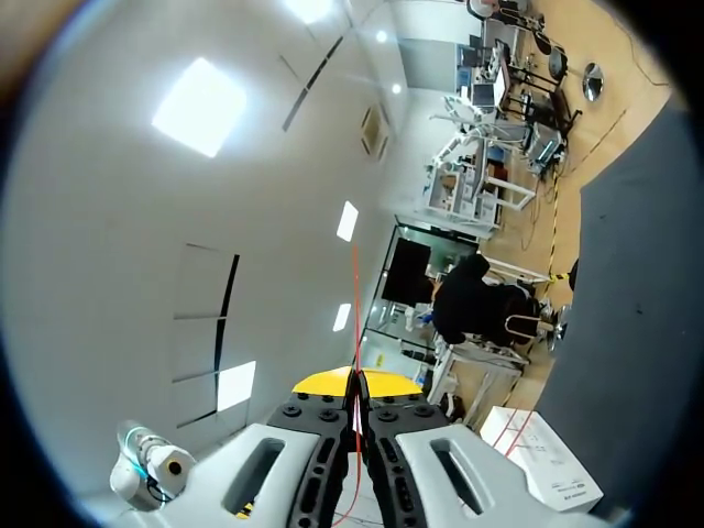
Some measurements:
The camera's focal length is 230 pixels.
Estimate the real-world distance between the spot at (x=518, y=107) and the spot at (x=333, y=233).
(A) 1.2 m
(B) 4.1 m
(C) 2.2 m
Answer: B
Would you say the spot at (x=188, y=168) or the spot at (x=431, y=76) is farther from the camera?
(A) the spot at (x=188, y=168)
(B) the spot at (x=431, y=76)
Answer: B
In terms of distance from the camera, by what margin does the spot at (x=442, y=138) exceed the spot at (x=333, y=233)?
(A) 0.2 m
(B) 0.1 m
(C) 0.8 m
(D) 0.4 m
Answer: C
I need to know which is nearer the camera, the spot at (x=518, y=107) or the spot at (x=289, y=165).
(A) the spot at (x=518, y=107)
(B) the spot at (x=289, y=165)
Answer: B
Distance of the spot at (x=540, y=387) from camera < 0.5 m?
(A) No
(B) Yes
Answer: A
What distance separates the spot at (x=289, y=165) from the spot at (x=431, y=76)?
(A) 4.6 m
(B) 3.2 m
Answer: A
